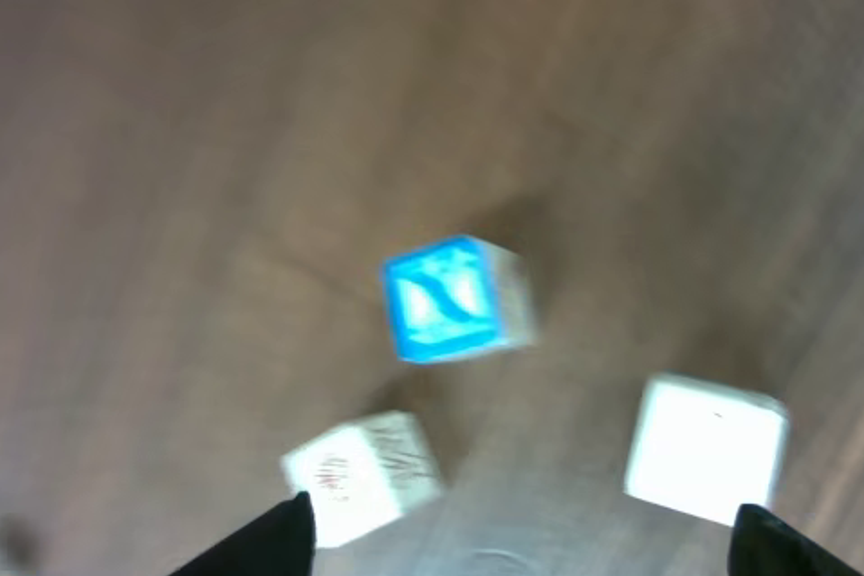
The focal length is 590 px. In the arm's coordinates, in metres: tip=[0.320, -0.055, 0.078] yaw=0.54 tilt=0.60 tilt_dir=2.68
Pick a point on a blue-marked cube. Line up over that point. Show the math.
Blue-marked cube: at (457, 282)
Spot straight below the gripper: (622, 450)
Error right in the image ≈ -0.040 m
Error up in the image ≈ 0.048 m
Image right, in the arm's axes = (cos(yaw), sin(yaw)) = (cos(0.54), sin(0.54)) = (0.858, 0.514)
Image up, in the arm's axes = (-sin(yaw), cos(yaw)) = (-0.514, 0.858)
Move = error right × image right + error up × image up = -0.040 × (0.858, 0.514) + 0.048 × (-0.514, 0.858) = (-0.059, 0.021) m
Target = tip + move = (0.320, -0.055) + (-0.059, 0.021) = (0.261, -0.034) m
Distance to move = √((-0.059)² + 0.021²) = 0.063 m
Lined up before moving (within 0.02 m)? 0.063 ≥ 0.02, so no
